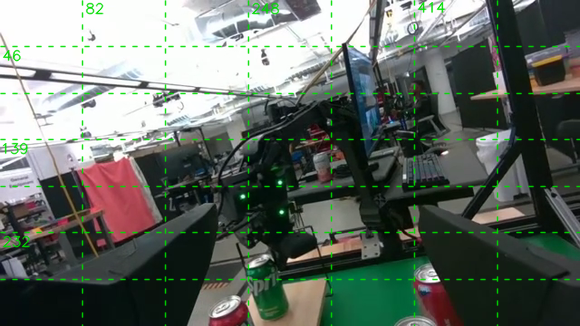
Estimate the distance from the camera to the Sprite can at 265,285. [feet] The depth of the Sprite can at 265,285 is 1.9ft.
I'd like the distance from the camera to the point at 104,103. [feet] In camera coordinates, the point at 104,103 has a depth of 15.5ft.
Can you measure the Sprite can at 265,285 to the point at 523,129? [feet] The segment joining the Sprite can at 265,285 and the point at 523,129 has a length of 2.1ft.
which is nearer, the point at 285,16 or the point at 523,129 For the point at 285,16 versus the point at 523,129, closer to the camera is the point at 523,129.
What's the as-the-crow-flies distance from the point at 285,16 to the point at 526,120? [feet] The point at 285,16 and the point at 526,120 are 13.0ft apart.
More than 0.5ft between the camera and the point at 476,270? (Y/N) N
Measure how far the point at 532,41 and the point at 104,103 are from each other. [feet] Measured point to point, the point at 532,41 and the point at 104,103 are 18.6ft apart.
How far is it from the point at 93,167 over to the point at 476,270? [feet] The straight-line distance between the point at 93,167 and the point at 476,270 is 20.1ft.
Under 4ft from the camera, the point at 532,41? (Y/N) N
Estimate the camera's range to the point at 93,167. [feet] From where the picture was taken, the point at 93,167 is about 16.7ft away.
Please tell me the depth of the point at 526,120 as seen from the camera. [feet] The depth at the point at 526,120 is 2.1ft.
